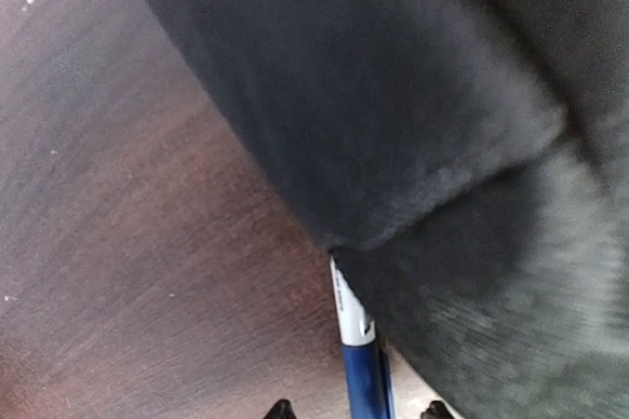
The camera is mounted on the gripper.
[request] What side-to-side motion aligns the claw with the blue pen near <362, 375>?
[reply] 0.1 cm to the right
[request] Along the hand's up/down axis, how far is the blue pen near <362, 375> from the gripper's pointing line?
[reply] 0.4 cm up
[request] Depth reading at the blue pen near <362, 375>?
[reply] ~10.4 cm
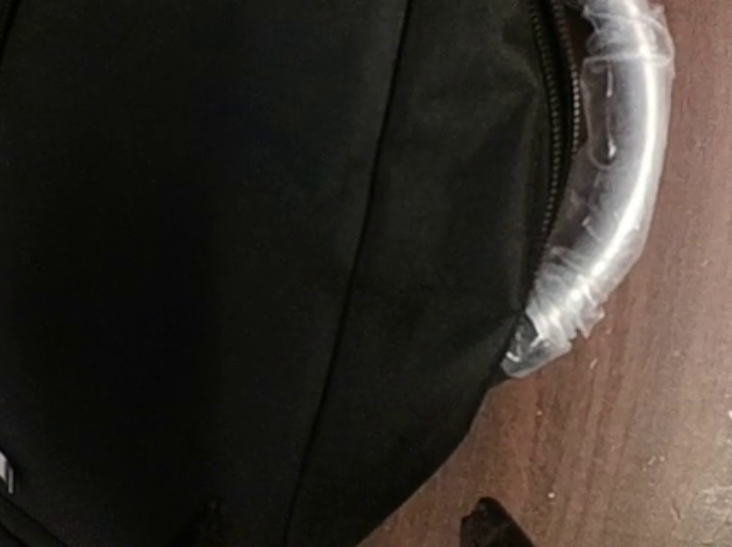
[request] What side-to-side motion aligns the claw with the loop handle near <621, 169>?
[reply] 6.4 cm to the right
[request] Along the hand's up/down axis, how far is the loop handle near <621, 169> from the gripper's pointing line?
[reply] 4.9 cm up
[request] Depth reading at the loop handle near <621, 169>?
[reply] ~12.4 cm
